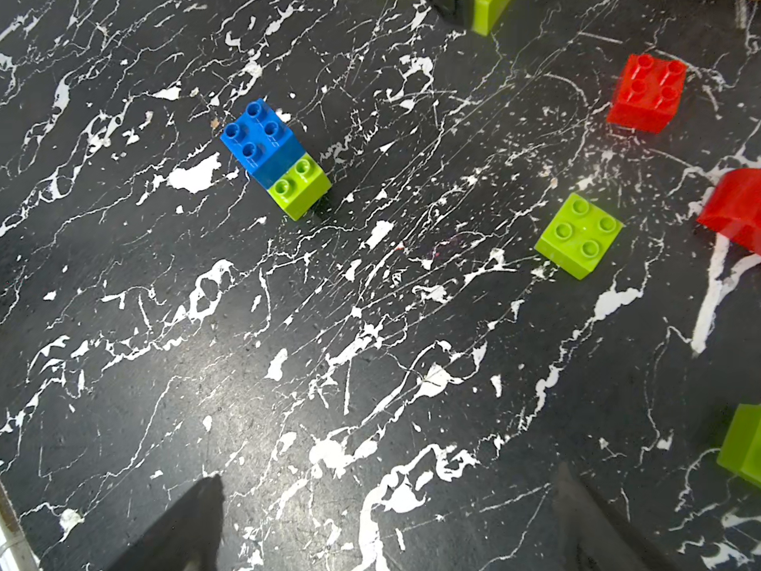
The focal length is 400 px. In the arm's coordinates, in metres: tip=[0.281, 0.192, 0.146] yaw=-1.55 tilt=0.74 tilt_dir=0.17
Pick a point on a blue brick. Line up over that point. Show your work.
Blue brick: pixel (260, 140)
Going straight down, the gripper lands at: (426, 437)
Error right in the image ≈ -0.085 m
Error up in the image ≈ 0.146 m
Image right, in the arm's axes = (cos(yaw), sin(yaw)) = (cos(-1.55), sin(-1.55)) = (0.021, -1.000)
Image up, in the arm's axes = (-sin(yaw), cos(yaw)) = (1.000, 0.021)
Move = error right · image right + error up · image up = -0.085 · (0.021, -1.000) + 0.146 · (1.000, 0.021) = (0.144, 0.088) m
New position = tip + move = (0.281, 0.192) + (0.144, 0.088) = (0.425, 0.280) m
Distance to move = √(0.144² + 0.088²) = 0.169 m
Lined up before the move (within 0.02 m)? 0.169 ≥ 0.02, so no
